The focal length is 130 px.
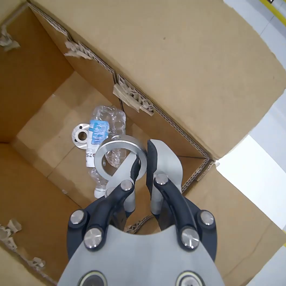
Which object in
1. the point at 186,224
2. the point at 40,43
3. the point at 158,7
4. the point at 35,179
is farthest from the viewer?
the point at 35,179

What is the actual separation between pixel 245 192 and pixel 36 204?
17.31 inches

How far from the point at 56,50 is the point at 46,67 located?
0.111ft

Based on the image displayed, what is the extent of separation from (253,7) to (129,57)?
1734 millimetres

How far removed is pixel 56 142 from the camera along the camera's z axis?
0.298 metres

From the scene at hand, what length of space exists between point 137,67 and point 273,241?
24.3 cm

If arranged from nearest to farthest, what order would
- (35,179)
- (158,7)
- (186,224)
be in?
(186,224) → (158,7) → (35,179)

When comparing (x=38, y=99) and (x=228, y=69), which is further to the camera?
(x=38, y=99)

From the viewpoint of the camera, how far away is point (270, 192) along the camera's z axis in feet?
1.011

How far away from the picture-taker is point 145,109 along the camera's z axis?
16.2 cm

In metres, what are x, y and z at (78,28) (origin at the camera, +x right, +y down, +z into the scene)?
(-0.072, -0.128, 0.140)

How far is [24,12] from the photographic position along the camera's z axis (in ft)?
0.465

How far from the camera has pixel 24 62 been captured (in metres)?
0.191

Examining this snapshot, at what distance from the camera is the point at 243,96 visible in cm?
13.0

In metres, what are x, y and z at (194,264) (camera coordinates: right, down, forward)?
(0.021, 0.050, 0.051)

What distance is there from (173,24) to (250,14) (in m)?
1.600

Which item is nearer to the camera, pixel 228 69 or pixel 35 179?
pixel 228 69

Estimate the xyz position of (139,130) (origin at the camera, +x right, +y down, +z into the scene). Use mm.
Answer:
(-7, -27, 303)

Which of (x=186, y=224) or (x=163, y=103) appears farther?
(x=163, y=103)

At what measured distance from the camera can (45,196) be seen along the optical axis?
0.243 meters

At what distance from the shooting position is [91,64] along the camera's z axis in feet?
0.603

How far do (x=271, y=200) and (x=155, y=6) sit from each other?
47.2 cm

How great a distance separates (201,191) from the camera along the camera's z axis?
142 millimetres
